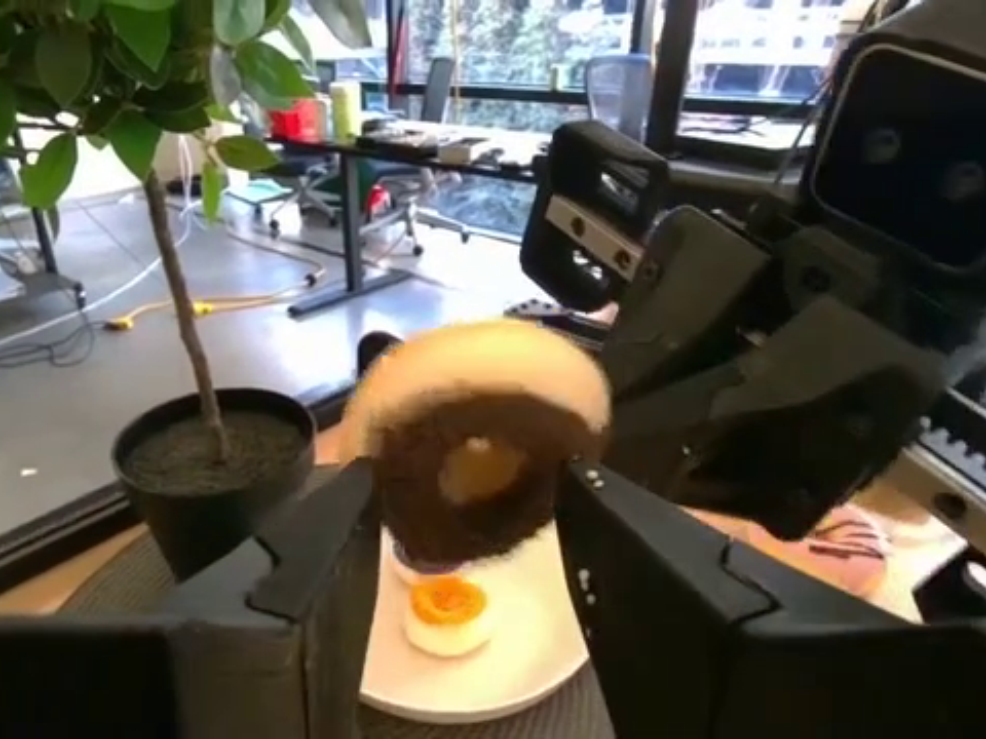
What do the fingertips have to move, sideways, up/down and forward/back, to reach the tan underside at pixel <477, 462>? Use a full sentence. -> My fingers reach the tan underside at pixel <477, 462> once I move 0.1 centimeters to the right, 0.3 centimeters up and 0.4 centimeters forward.
